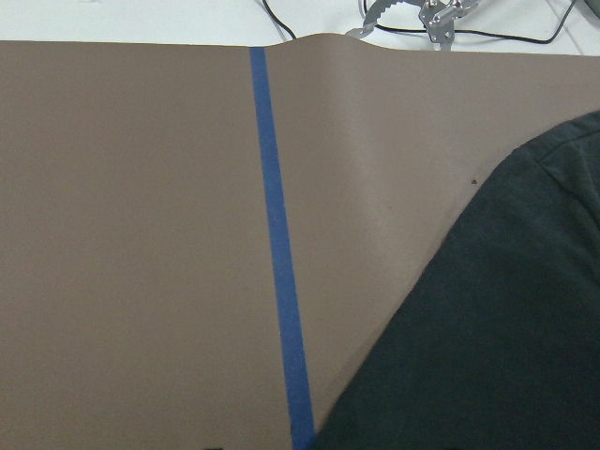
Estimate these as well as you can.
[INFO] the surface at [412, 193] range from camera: 250 mm
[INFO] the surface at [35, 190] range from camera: 221 mm
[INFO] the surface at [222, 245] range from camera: 219 mm
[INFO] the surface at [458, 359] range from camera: 201 mm
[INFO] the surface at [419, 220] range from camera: 241 mm
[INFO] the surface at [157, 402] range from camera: 180 mm
